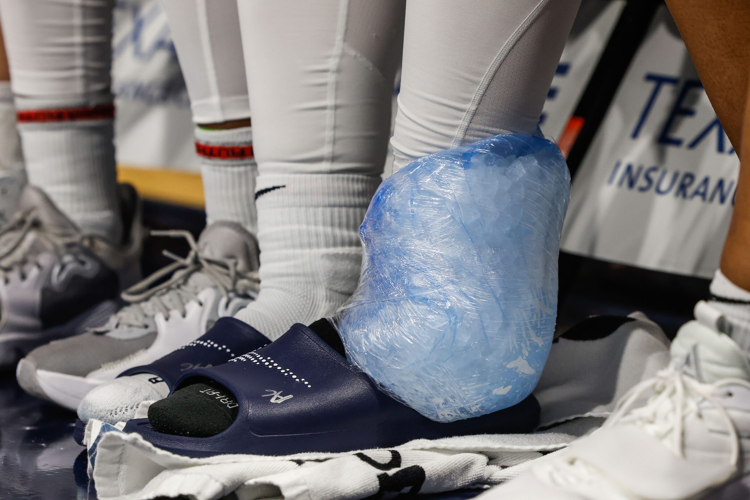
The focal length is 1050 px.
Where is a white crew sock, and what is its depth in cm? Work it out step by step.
Location: (307, 247)
Opposite edges: (274, 339), (331, 174)
Size in pixels = sqrt((331 - 274)^2 + (339 - 174)^2) = 175 px
Actual size ≈ 13.4 cm
Depth = focal length * actual size / size in pixels = 1050 * 13.4 / 175 = 80.4 cm
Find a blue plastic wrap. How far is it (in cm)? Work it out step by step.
Location: (461, 276)
Opposite edges: (418, 411), (508, 134)
Size in pixels = sqrt((508 - 418)^2 + (411 - 134)^2) = 291 px
Actual size ≈ 18.8 cm
Depth = focal length * actual size / size in pixels = 1050 * 18.8 / 291 = 67.8 cm
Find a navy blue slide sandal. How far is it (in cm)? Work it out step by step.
Location: (316, 407)
Opposite edges: (127, 422), (539, 413)
Size in pixels = sqrt((539 - 127)^2 + (422 - 413)^2) = 412 px
Actual size ≈ 26.4 cm
Depth = focal length * actual size / size in pixels = 1050 * 26.4 / 412 = 67.3 cm
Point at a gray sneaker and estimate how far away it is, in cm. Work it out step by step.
Location: (151, 316)
Opposite edges: (34, 395), (257, 246)
Size in pixels = sqrt((257 - 34)^2 + (395 - 246)^2) = 268 px
Actual size ≈ 22.4 cm
Depth = focal length * actual size / size in pixels = 1050 * 22.4 / 268 = 87.8 cm
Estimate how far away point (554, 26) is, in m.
0.67
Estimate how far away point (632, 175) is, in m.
1.18
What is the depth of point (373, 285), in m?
0.71
